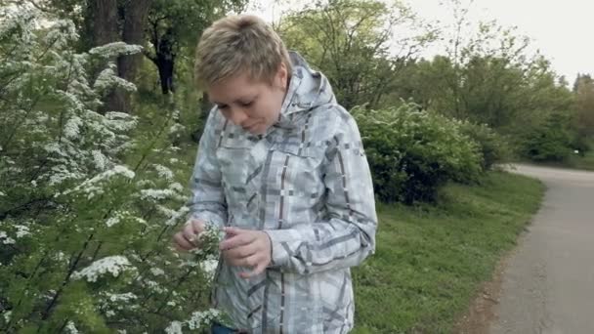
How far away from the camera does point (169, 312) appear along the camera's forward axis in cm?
229

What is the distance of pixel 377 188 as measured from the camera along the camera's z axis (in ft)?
44.0

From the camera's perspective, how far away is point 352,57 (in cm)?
2089

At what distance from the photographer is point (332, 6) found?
22359 mm

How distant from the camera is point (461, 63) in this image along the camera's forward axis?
995 inches

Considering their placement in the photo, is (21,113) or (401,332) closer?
(21,113)

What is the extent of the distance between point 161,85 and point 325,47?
17842 millimetres

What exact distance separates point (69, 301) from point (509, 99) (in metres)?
24.7

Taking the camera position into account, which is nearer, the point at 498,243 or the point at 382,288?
the point at 382,288

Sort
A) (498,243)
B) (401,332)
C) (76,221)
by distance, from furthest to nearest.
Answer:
(498,243)
(401,332)
(76,221)

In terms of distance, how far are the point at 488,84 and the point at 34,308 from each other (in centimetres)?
2435

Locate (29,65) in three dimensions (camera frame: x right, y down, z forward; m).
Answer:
(-1.01, -0.38, 2.47)

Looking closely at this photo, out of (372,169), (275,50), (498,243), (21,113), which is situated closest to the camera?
(275,50)

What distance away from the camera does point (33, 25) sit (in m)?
2.69

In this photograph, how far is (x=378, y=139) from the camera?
1312 cm

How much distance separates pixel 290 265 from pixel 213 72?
58 centimetres

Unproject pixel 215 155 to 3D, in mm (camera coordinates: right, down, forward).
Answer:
(-259, -36, 2070)

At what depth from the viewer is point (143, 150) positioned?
83.4 inches

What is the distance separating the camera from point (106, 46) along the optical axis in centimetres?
314

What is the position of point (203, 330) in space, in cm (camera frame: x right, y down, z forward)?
(-31, 55, 219)

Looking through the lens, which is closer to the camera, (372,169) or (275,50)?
(275,50)

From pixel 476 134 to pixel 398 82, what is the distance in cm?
394

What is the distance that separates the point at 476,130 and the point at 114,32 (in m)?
14.1
